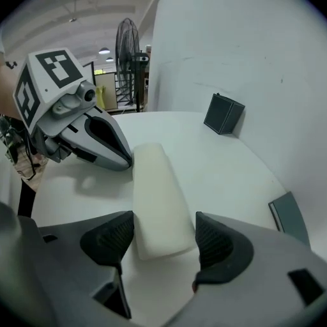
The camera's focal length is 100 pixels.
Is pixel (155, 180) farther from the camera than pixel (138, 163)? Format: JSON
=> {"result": false}
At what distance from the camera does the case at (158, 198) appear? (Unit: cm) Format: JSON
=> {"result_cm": 10.6}
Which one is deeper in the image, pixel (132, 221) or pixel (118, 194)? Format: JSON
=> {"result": "pixel (118, 194)"}
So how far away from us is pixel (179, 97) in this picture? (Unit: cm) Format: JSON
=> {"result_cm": 64.0}
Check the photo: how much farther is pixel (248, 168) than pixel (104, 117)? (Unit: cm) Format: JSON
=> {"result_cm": 7.7}
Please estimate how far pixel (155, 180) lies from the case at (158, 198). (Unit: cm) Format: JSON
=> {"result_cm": 2.2}
